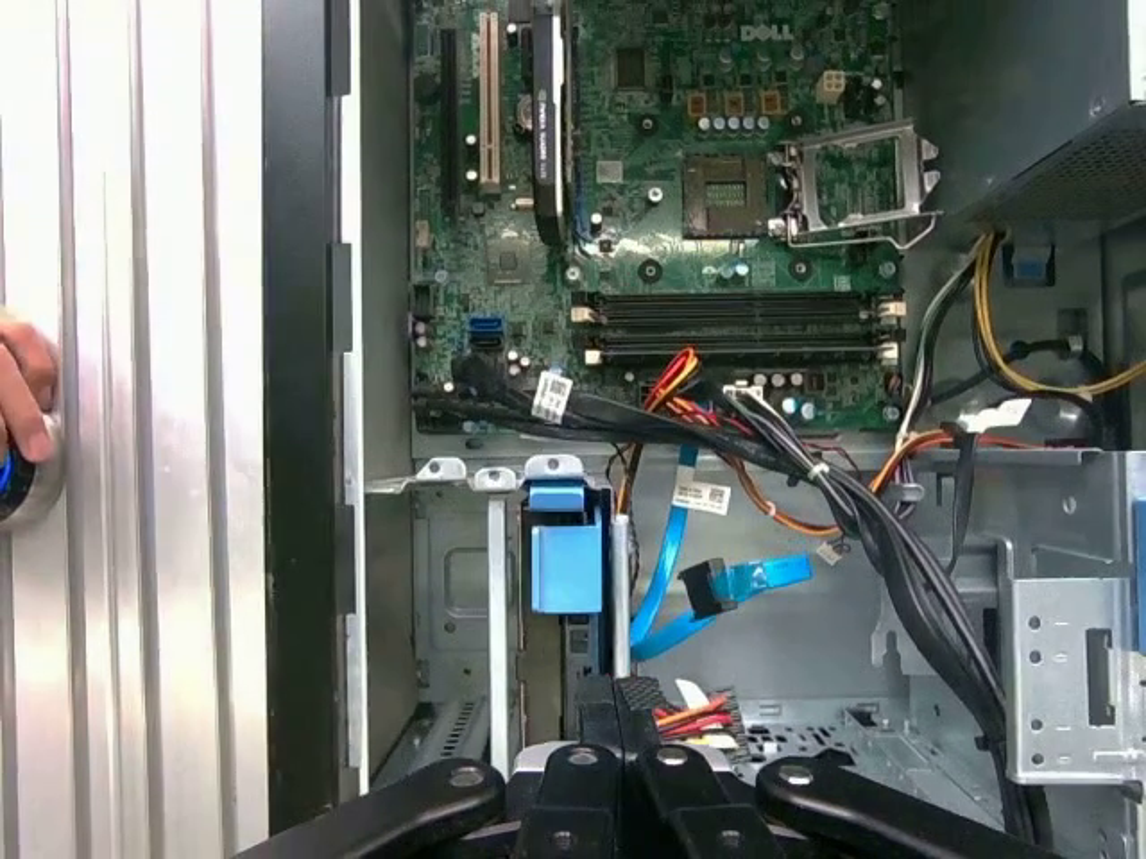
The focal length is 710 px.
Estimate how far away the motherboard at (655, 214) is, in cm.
34.3
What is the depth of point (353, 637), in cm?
20.6
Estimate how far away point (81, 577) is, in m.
0.380
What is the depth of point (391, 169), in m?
0.328
